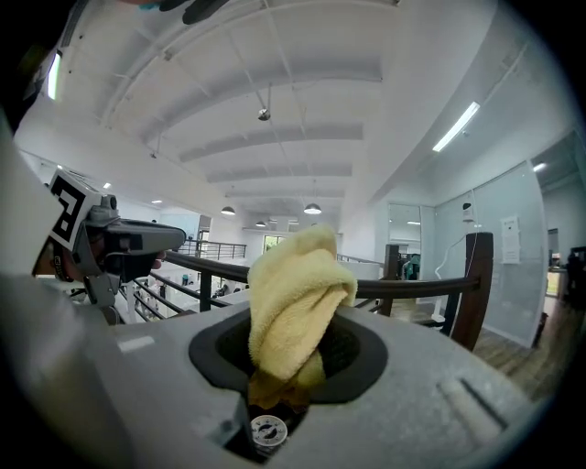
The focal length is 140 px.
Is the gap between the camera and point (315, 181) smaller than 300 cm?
No
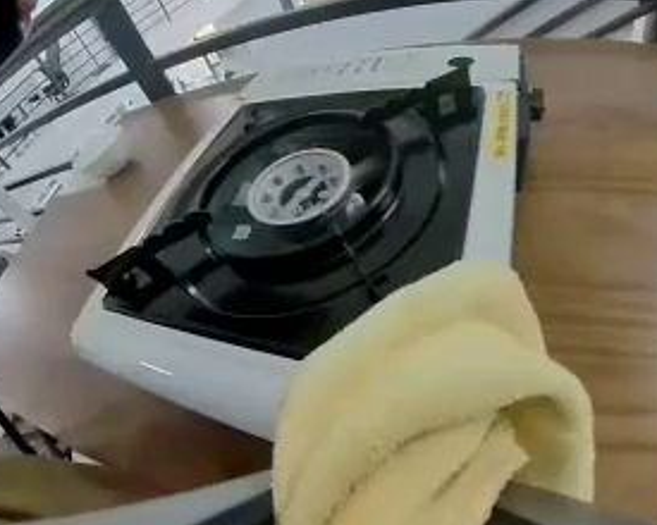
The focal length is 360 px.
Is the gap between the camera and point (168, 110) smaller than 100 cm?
Yes
